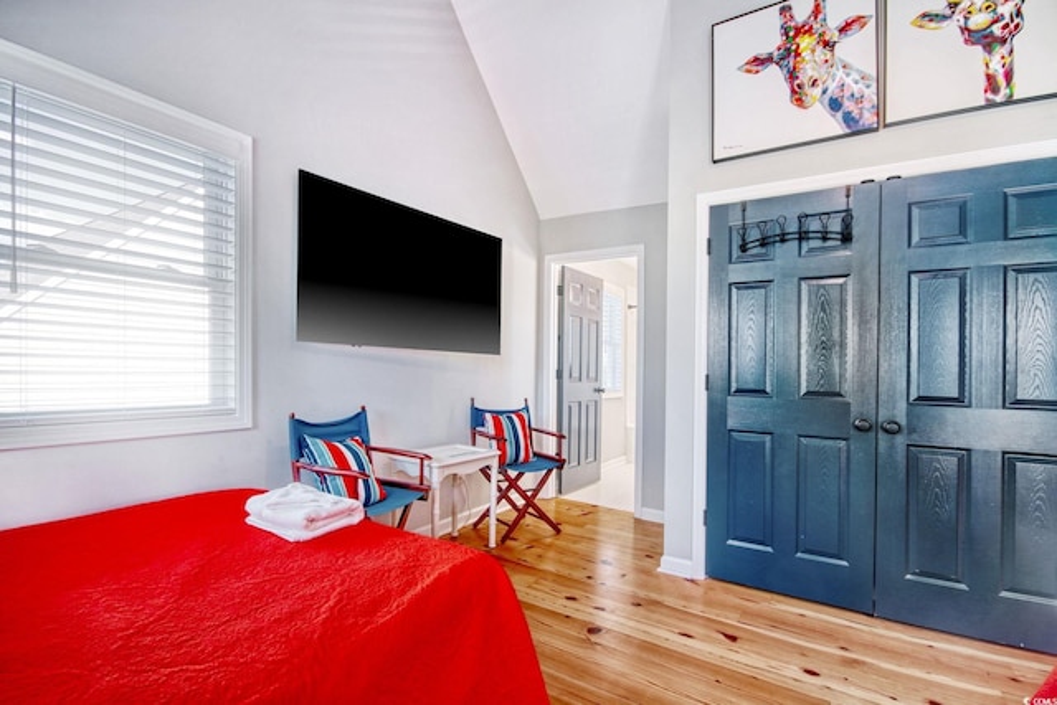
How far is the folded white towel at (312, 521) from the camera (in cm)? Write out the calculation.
Opposite edges: (245, 520), (366, 515)
Physical size: about 37.4 cm
Size in pixels = sqrt((366 - 245)^2 + (520 - 515)^2) = 121 px
Focal length: about 490 px
Distance = focal length * physical size / size in pixels = 490 * 37.4 / 121 = 151.5 cm
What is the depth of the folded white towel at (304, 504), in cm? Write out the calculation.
Opposite edges: (245, 503), (364, 513)
Physical size: about 38.3 cm
Size in pixels = sqrt((364 - 245)^2 + (513 - 503)^2) = 119 px
Distance = focal length * physical size / size in pixels = 490 * 38.3 / 119 = 157.7 cm
